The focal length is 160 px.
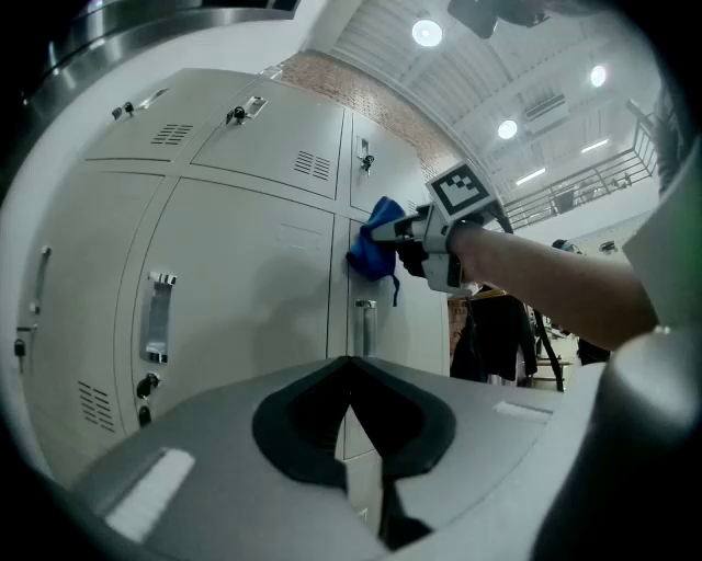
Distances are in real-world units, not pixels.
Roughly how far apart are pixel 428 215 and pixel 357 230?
0.141 m

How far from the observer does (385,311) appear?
0.287 metres

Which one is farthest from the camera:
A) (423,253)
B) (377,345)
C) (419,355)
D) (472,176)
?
(419,355)

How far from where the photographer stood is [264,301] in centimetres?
19.7

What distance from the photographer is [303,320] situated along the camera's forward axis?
216mm

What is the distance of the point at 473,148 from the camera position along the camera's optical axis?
3.342m

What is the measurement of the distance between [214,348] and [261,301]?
0.082 meters

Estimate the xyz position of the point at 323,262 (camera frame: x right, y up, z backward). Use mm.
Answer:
(-44, 26, -249)

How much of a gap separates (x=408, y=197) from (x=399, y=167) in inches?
4.87

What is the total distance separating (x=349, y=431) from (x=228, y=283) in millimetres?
277

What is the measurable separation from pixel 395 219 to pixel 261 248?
205mm

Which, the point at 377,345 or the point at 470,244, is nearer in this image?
the point at 470,244

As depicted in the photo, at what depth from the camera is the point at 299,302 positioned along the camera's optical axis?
219 millimetres

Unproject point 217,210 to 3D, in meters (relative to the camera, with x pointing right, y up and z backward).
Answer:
(-0.187, 0.096, -0.184)

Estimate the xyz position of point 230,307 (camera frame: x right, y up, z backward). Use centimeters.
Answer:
(-14.7, -3.4, -17.4)

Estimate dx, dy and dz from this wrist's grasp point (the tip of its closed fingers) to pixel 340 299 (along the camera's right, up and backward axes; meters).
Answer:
(-0.025, 0.022, -0.140)

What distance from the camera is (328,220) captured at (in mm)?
271

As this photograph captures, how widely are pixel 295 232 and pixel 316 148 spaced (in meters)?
0.219

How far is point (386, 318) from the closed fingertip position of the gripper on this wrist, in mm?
184

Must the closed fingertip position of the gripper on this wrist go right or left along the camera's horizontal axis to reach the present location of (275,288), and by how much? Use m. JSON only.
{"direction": "left", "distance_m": 0.108}

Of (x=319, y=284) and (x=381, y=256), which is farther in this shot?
(x=381, y=256)

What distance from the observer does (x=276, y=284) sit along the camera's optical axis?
20.9 centimetres

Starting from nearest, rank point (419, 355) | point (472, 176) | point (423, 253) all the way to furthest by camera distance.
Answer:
point (472, 176), point (423, 253), point (419, 355)

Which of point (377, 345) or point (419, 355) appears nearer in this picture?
point (377, 345)

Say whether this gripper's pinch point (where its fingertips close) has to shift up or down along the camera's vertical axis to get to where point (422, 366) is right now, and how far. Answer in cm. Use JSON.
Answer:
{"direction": "down", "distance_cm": 12.8}

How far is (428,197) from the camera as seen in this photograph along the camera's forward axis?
0.483 meters

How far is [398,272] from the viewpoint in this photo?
32.6 centimetres
